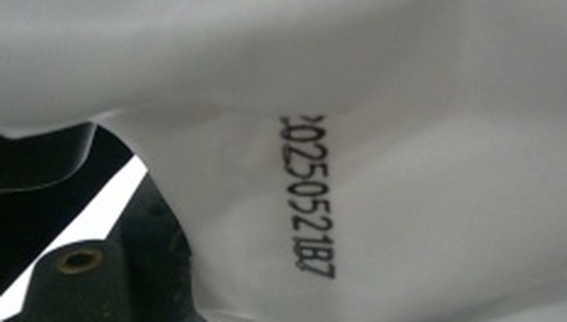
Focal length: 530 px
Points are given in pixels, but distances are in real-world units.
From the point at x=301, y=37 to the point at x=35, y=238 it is 49.8 cm.
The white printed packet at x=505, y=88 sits 5.0 cm from the camera.
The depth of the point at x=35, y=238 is 48.5 cm.
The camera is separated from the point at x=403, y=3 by 4.7 cm.
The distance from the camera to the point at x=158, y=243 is 8.2 cm.
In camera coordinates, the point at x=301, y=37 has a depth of 4.9 cm.
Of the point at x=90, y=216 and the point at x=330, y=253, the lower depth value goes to the point at x=330, y=253.
